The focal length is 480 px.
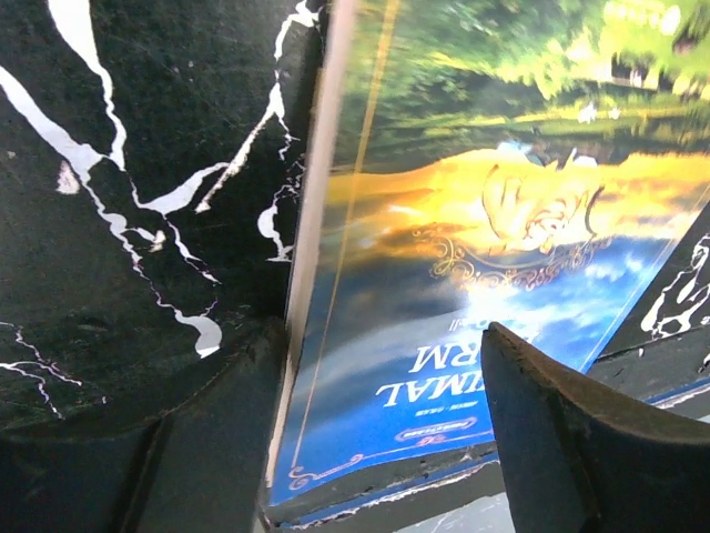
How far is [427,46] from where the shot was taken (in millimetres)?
99

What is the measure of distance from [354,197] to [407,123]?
2.1 centimetres

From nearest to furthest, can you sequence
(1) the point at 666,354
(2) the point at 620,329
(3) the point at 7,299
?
(3) the point at 7,299, (2) the point at 620,329, (1) the point at 666,354

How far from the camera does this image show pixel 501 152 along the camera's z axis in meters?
0.12

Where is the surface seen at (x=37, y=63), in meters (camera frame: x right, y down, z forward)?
(-0.059, -0.038, 0.093)

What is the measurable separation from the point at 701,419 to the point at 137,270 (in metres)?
0.40

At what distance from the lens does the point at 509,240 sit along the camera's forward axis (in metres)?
0.14

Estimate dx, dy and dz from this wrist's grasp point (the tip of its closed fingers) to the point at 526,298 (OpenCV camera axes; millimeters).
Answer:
(52, -8, 15)

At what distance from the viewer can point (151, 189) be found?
11.4cm

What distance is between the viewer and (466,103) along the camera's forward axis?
11.0cm

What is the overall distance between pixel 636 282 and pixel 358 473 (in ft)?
0.51

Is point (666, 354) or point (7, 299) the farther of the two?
point (666, 354)

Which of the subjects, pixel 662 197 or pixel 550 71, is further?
pixel 662 197

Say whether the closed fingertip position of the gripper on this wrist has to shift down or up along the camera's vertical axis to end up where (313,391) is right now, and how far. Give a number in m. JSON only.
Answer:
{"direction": "down", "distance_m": 0.022}

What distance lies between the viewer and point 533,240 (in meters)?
0.15

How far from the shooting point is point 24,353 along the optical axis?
13.4cm

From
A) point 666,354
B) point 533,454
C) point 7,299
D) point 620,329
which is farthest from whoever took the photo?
point 666,354

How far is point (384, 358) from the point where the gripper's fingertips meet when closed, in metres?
0.02

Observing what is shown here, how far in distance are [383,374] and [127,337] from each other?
81 millimetres

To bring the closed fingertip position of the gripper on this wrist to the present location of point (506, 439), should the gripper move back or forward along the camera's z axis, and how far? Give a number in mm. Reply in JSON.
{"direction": "back", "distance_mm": 35}

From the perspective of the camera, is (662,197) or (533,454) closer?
(533,454)

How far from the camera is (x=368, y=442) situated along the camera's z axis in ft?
0.64

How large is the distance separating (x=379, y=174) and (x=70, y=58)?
0.07 m

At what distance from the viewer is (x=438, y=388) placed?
184 mm

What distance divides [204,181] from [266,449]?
7.0cm

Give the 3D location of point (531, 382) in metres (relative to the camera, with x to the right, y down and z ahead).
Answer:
(0.036, 0.023, 0.093)

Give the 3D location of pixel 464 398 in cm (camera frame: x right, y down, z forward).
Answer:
(4.6, 5.5, 19.6)
